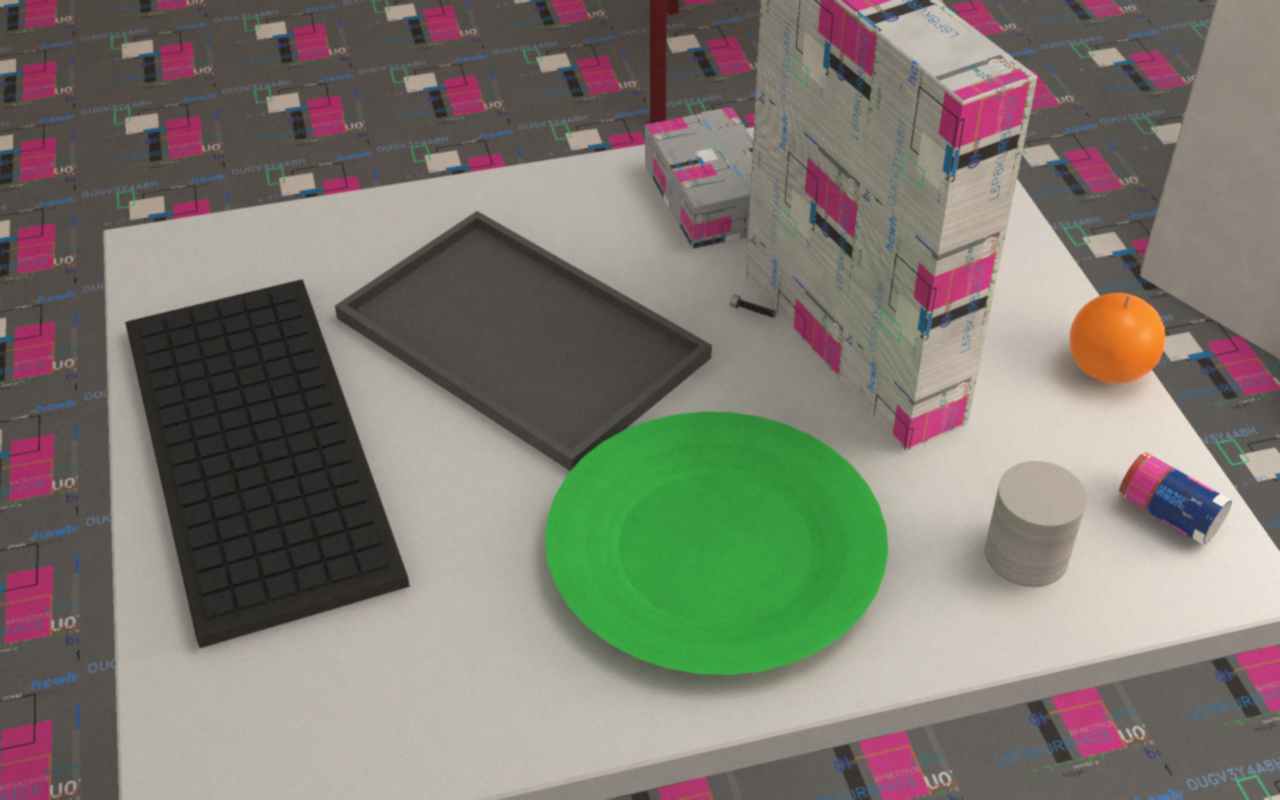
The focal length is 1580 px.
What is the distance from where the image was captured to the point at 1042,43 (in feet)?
9.452

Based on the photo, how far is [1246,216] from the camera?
221.0 centimetres

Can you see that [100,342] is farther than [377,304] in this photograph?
Yes

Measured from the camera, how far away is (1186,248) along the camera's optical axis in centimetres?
232.1

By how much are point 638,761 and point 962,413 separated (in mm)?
340

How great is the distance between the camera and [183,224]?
1240 millimetres

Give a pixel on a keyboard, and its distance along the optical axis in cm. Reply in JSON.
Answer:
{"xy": [260, 464], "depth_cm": 103.9}

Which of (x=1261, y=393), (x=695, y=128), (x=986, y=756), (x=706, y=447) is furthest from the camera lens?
(x=1261, y=393)

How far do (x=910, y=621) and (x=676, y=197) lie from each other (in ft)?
1.354

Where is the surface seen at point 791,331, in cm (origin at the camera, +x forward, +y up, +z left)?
(114.7, 5.0, -11.0)

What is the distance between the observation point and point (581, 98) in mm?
2767

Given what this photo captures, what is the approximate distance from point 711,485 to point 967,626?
188 millimetres

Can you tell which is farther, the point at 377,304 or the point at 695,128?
the point at 695,128

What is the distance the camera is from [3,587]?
6.589ft

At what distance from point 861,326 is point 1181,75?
6.558 feet

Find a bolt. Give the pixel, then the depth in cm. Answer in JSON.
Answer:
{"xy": [751, 306], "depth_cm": 115.7}

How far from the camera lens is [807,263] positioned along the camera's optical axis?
109.2 cm

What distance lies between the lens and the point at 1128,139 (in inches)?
105.14

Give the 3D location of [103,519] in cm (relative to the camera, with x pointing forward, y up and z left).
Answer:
(208.8, -15.8, 70.7)
